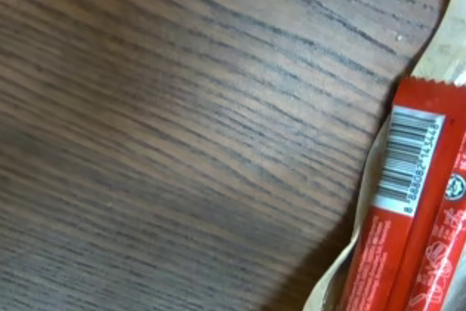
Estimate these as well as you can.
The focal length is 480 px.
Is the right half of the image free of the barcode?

no

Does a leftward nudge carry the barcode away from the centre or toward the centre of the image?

toward the centre

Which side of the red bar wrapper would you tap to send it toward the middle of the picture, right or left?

right

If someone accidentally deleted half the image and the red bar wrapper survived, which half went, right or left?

left

